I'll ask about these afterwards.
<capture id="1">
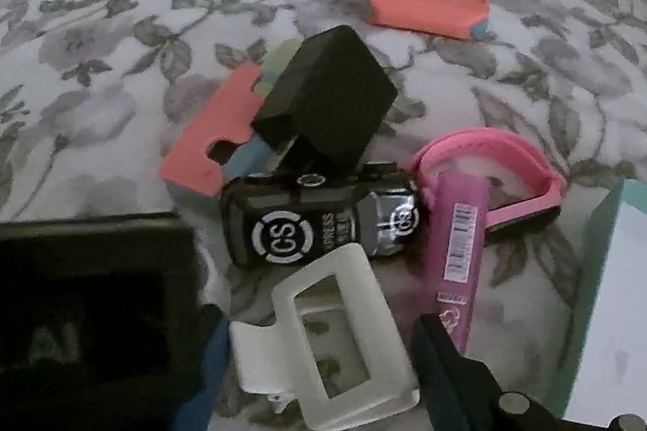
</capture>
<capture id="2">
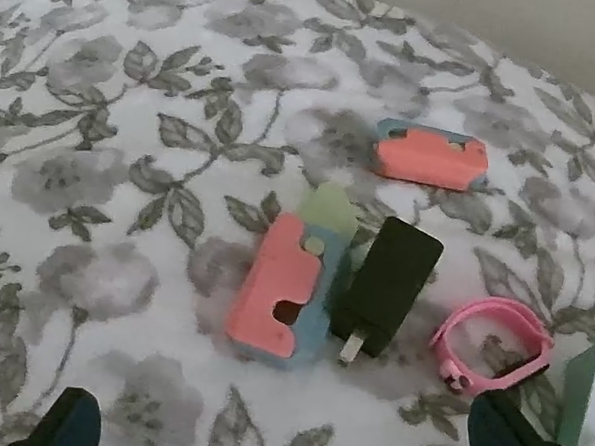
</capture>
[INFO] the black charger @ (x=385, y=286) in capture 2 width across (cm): 3.1
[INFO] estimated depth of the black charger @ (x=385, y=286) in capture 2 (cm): 19.6
